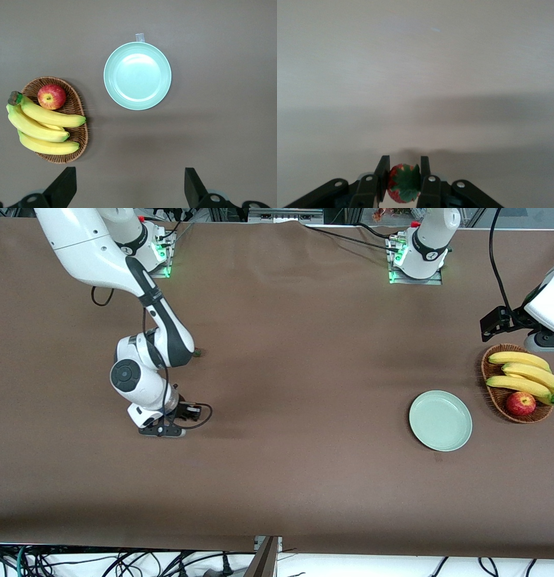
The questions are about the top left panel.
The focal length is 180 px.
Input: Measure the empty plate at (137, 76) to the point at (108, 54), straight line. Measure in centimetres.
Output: 11 centimetres
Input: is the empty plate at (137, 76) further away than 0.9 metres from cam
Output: no
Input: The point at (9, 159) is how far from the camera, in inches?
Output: 25 inches
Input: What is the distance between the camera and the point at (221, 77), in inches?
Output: 21 inches
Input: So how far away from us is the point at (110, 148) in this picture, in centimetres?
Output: 60 centimetres
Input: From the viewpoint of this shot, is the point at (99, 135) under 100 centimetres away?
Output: yes
